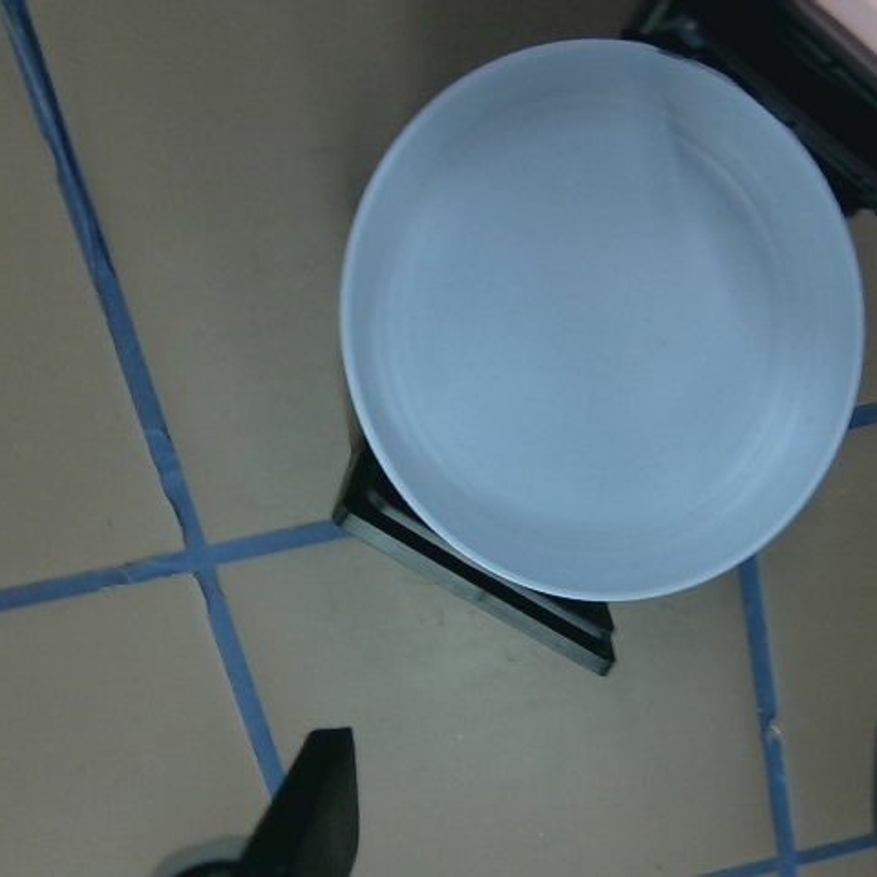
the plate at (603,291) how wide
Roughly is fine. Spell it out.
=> nineteen centimetres
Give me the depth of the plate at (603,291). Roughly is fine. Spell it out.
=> thirty-four centimetres
